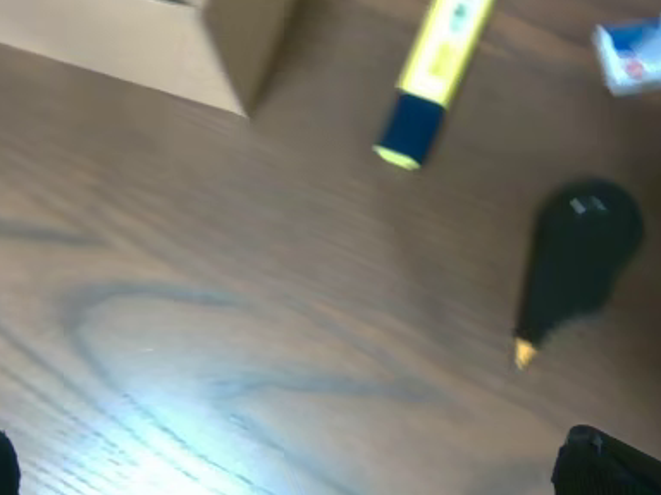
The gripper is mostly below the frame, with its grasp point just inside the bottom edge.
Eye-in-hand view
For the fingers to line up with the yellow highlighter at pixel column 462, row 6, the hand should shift 9.4 cm right.
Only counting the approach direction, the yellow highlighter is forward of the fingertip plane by 25.0 cm.
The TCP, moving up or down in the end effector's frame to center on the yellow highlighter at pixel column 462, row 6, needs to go 7.6 cm up.
